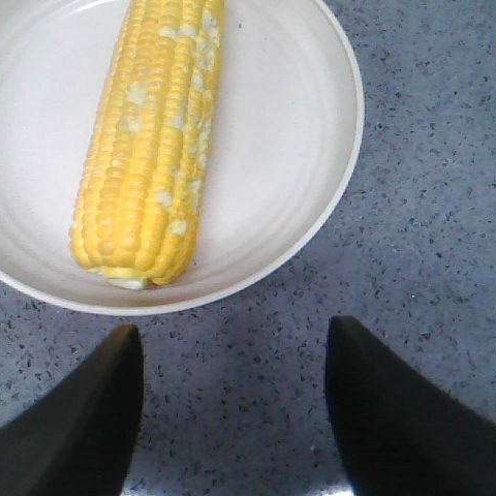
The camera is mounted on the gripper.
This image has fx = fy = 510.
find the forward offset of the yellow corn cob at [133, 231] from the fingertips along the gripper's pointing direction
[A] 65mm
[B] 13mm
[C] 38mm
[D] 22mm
[A]
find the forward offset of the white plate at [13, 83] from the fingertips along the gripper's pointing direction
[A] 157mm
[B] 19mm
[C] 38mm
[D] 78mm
[A]
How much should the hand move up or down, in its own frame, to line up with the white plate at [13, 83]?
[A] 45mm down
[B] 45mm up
[B]
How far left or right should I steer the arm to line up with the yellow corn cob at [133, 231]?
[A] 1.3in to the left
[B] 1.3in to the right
[A]
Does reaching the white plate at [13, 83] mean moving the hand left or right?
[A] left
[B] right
[A]
